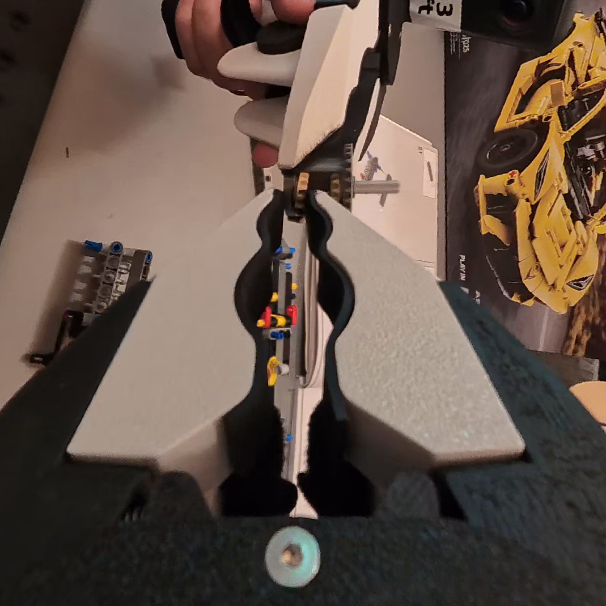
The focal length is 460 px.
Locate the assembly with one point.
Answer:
[321, 186]

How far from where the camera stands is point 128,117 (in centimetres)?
26.7

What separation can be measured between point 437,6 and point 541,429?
0.23 meters

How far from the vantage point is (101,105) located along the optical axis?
0.836 feet

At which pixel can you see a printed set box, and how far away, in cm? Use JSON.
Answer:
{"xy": [604, 163], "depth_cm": 42.5}

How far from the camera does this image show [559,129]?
446mm

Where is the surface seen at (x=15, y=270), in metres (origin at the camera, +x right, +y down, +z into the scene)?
(-0.150, -0.019, 0.236)

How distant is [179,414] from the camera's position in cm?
7.2

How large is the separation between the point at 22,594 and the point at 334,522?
0.03 m

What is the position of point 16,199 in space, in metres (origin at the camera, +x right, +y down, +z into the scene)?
(-0.150, -0.056, 0.232)

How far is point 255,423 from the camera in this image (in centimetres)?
7.9

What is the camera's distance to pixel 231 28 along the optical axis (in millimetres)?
174

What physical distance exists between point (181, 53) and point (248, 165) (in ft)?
0.35

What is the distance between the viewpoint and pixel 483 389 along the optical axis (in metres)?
0.08

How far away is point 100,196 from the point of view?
0.857ft
